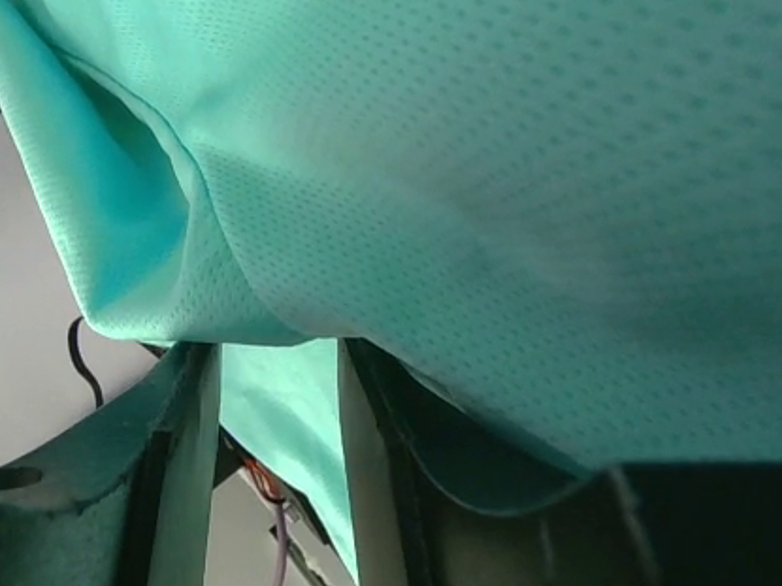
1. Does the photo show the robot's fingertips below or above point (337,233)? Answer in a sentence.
The robot's fingertips appear below point (337,233) in the photo.
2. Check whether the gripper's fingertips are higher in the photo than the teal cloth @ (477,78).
No.
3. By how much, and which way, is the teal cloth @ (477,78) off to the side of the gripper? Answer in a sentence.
For the fingers to line up with the teal cloth @ (477,78), the hand should shift 21 millimetres right.
